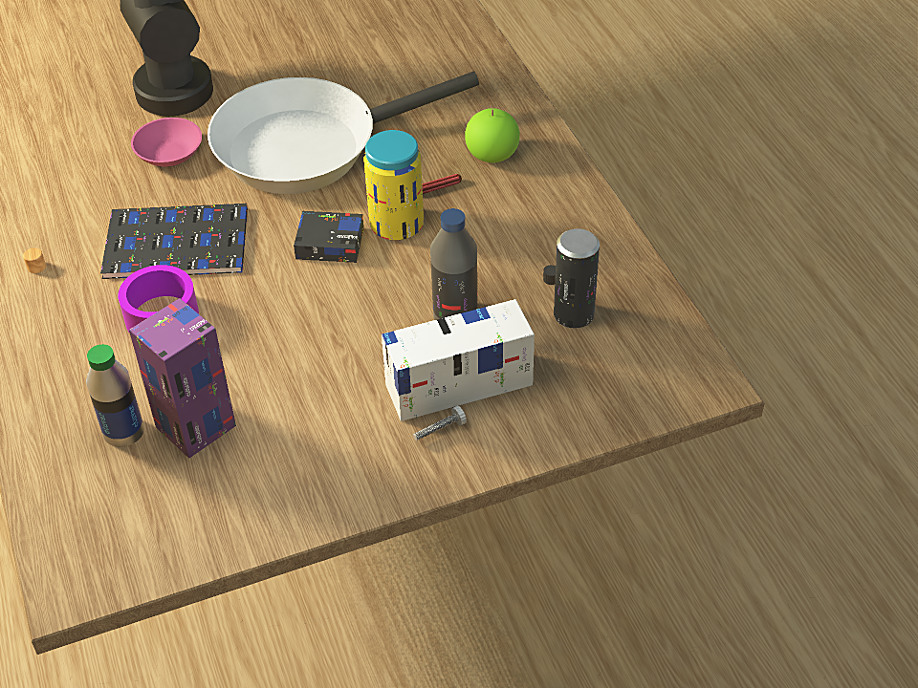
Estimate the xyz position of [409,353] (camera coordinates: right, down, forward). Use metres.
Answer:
(-0.059, 0.011, 1.674)

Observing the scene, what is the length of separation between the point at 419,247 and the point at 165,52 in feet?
1.621

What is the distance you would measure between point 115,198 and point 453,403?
629 millimetres

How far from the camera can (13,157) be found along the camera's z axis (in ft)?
6.830

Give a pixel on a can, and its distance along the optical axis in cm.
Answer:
(576, 278), 175.3 cm

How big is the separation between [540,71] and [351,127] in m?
1.418

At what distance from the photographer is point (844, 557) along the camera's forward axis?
8.075 ft

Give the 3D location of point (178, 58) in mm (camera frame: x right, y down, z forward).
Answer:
(-415, -422, 2080)

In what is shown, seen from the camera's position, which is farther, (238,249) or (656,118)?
(656,118)

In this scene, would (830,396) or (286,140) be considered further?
(830,396)

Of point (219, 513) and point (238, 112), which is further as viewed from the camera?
point (238, 112)

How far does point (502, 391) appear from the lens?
1748 mm

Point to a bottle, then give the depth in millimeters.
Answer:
(453,268), 1743 millimeters

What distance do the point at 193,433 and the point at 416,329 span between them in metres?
0.293

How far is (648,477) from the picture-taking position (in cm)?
258.8

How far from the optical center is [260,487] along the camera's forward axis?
1660 mm

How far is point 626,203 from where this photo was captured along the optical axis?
3.100m

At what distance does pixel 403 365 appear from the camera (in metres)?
1.661

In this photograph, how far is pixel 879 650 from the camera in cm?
233.6
